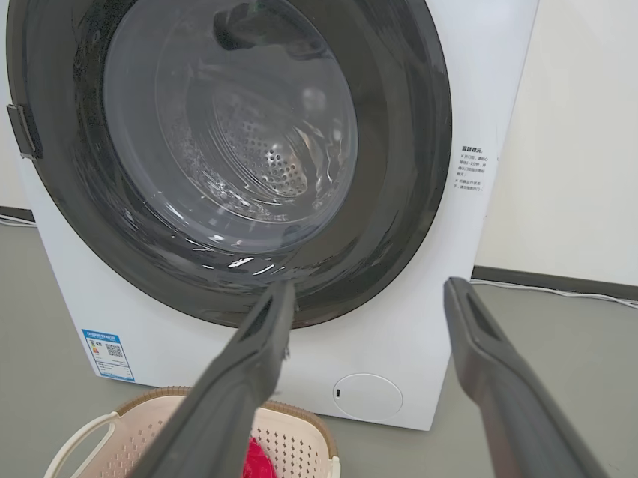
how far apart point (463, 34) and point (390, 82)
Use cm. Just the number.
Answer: 8
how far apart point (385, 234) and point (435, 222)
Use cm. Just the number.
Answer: 6
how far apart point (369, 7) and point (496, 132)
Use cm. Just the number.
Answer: 17
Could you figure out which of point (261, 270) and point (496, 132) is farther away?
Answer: point (261, 270)
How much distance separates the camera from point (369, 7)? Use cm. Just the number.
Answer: 33
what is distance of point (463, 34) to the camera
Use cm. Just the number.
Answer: 34
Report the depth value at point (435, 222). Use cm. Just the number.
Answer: 42
